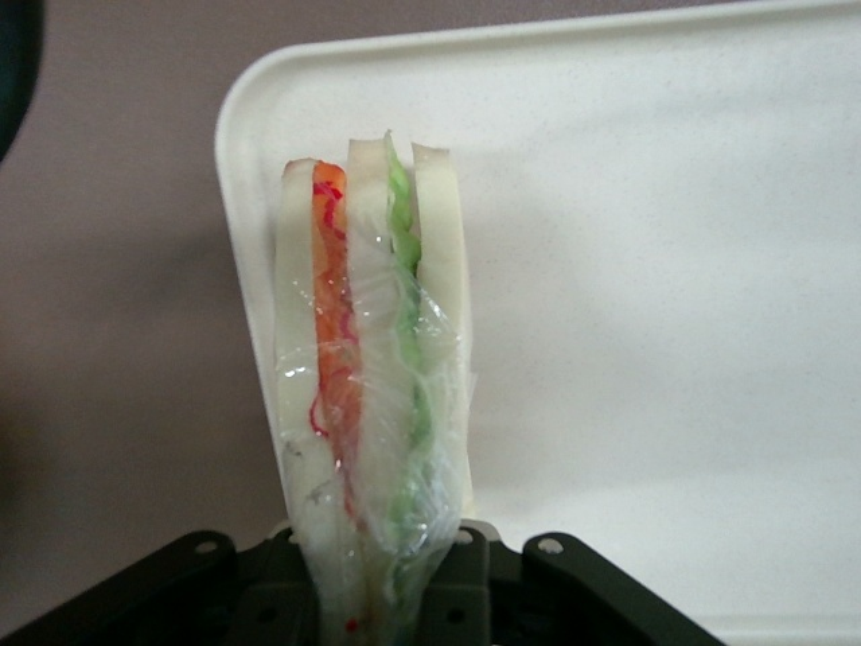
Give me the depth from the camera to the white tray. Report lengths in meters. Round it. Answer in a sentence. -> Along the camera's viewing axis, the white tray is 0.18 m out.
